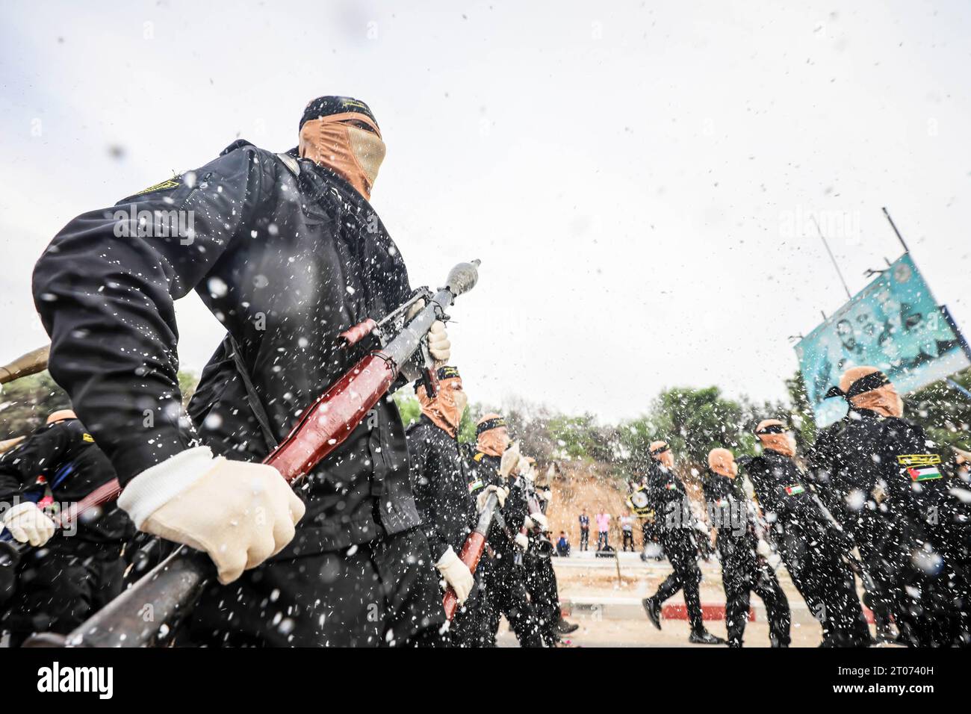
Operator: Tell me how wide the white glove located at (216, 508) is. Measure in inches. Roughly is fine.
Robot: Something like 5 inches.
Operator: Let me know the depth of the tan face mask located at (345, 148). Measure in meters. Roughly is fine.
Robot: Approximately 1.06 meters.
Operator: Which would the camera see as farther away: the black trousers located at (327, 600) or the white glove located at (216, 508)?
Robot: The black trousers is farther.
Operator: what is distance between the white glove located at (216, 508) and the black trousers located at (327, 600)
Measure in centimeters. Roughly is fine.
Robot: They're about 26 centimeters apart.
